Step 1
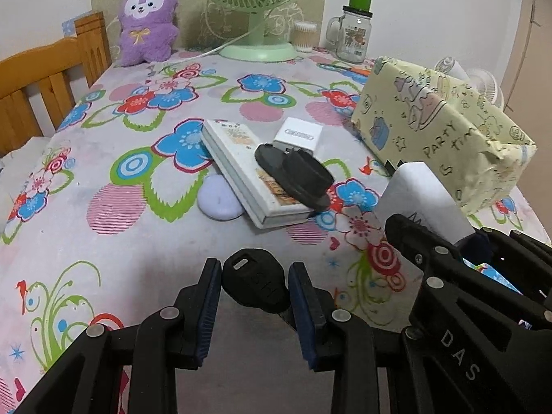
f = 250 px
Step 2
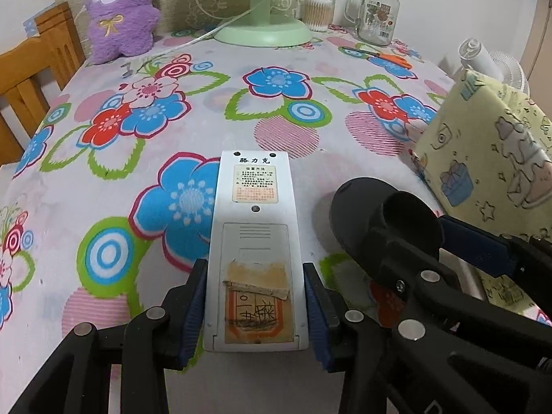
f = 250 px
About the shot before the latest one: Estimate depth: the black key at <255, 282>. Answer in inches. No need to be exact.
5 inches
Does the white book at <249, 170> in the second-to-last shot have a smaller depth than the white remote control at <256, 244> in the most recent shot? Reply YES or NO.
NO
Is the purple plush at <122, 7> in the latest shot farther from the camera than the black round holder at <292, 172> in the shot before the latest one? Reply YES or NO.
YES
